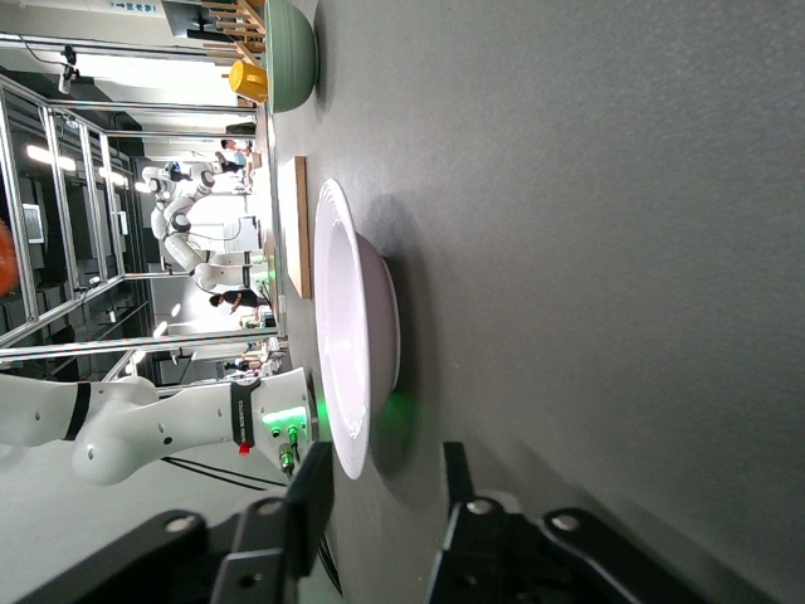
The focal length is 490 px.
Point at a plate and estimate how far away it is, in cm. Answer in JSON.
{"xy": [347, 365], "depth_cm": 40.4}
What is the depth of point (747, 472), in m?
0.096
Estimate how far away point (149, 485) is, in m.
1.033
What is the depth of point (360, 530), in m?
0.521
